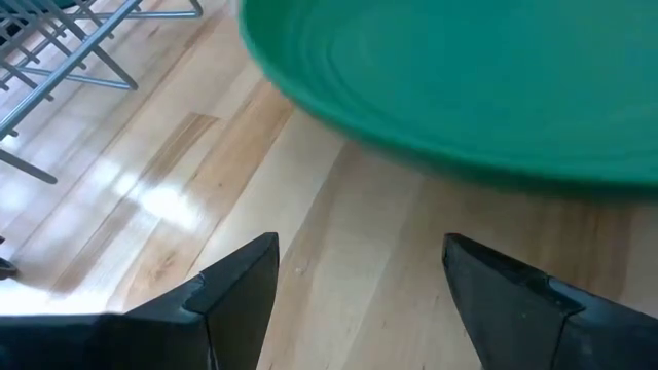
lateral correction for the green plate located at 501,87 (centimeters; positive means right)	7
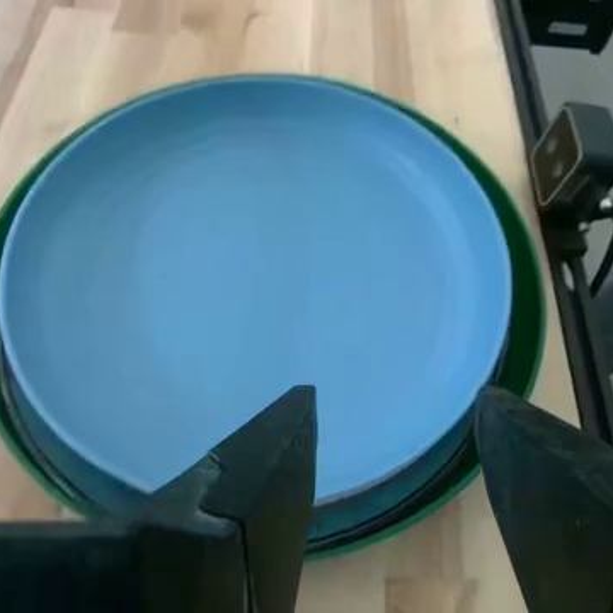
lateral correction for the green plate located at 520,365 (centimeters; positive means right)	6
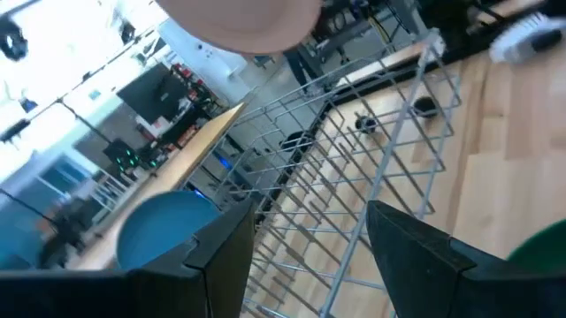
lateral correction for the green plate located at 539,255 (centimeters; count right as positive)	20
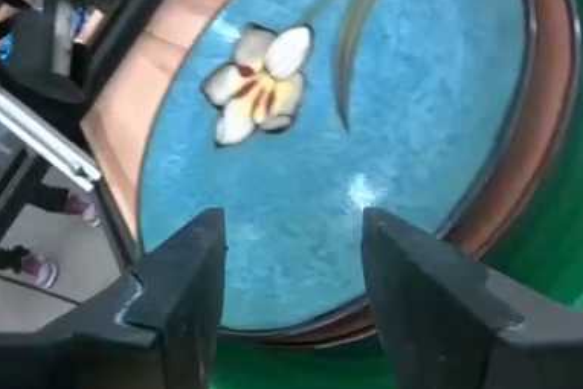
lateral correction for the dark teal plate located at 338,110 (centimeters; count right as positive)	2
